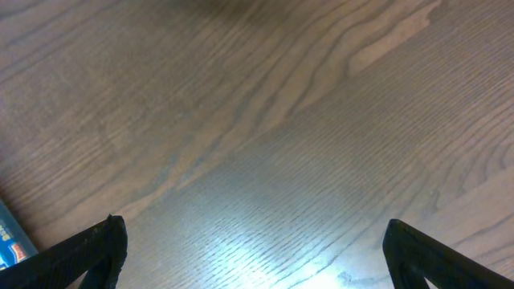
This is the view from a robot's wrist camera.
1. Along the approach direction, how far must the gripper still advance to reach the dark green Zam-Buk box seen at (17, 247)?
Roughly 12.3 centimetres.
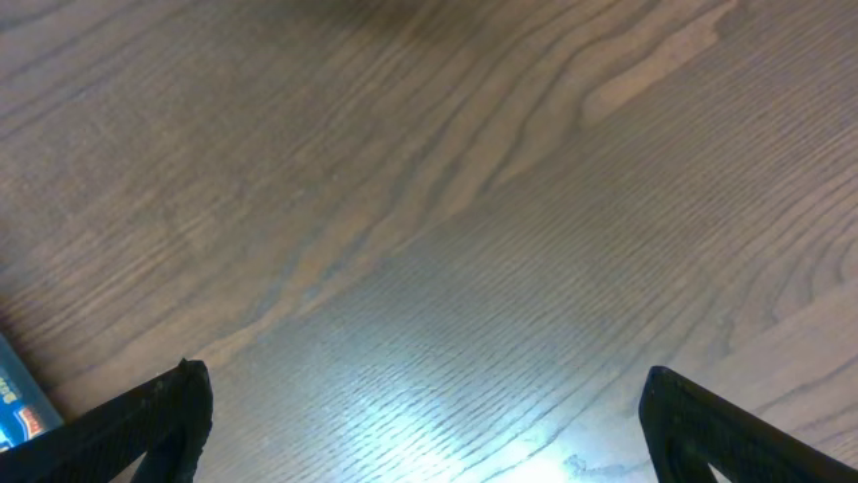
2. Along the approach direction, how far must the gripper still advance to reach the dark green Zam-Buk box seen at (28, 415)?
Roughly 12.3 centimetres.
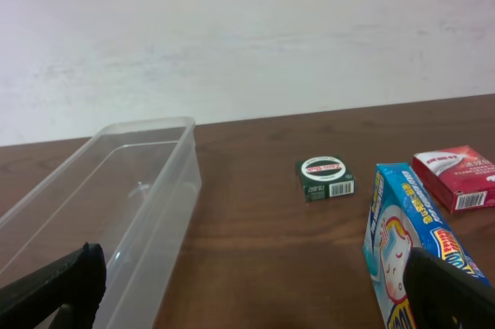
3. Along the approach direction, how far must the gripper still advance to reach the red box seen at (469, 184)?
Roughly 20.7 centimetres.
